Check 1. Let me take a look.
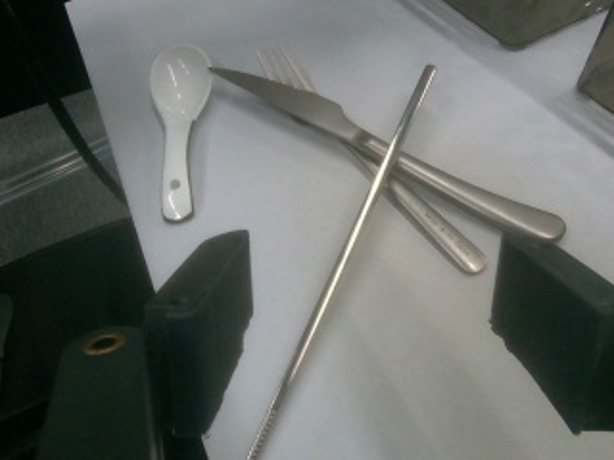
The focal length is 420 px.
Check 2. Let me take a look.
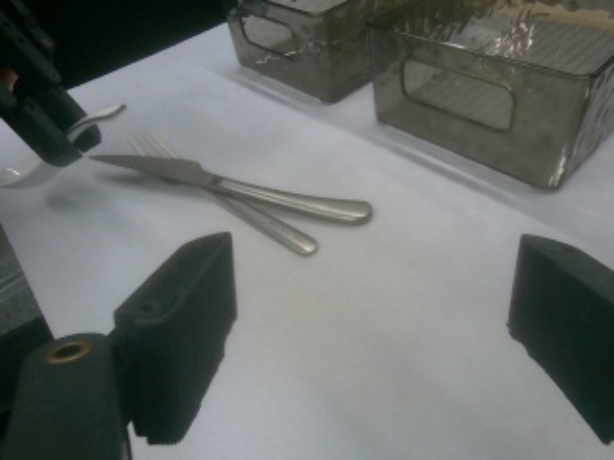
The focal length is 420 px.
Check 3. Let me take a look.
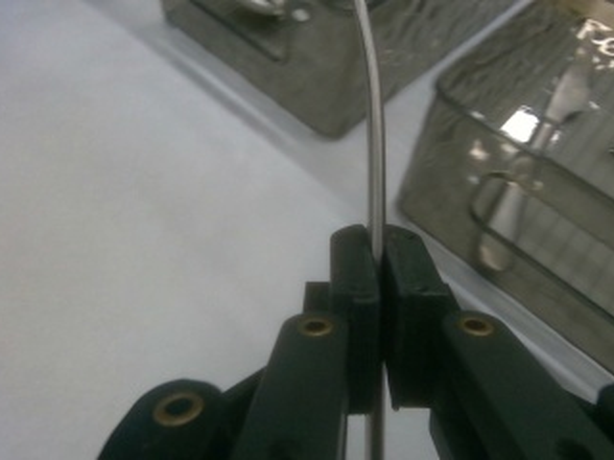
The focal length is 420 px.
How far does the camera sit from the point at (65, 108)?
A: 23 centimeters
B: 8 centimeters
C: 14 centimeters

A

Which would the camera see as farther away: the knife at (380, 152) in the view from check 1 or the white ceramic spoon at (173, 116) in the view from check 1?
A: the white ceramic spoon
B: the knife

A

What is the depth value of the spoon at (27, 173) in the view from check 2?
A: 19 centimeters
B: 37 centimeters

B

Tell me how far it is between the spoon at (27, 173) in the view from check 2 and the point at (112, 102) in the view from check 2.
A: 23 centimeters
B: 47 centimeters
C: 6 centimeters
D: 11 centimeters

D

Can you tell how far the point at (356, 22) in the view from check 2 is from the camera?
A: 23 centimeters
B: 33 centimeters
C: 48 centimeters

B

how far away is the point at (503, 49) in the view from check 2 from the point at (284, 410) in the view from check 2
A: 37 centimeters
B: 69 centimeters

A

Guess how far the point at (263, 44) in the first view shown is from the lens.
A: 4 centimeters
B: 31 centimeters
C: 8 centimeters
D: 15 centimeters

B

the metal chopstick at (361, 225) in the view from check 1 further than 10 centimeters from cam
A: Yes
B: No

A

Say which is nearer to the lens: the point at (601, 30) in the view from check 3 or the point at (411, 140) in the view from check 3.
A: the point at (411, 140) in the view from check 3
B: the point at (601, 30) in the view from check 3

A

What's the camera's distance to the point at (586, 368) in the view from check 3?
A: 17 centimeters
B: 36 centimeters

A

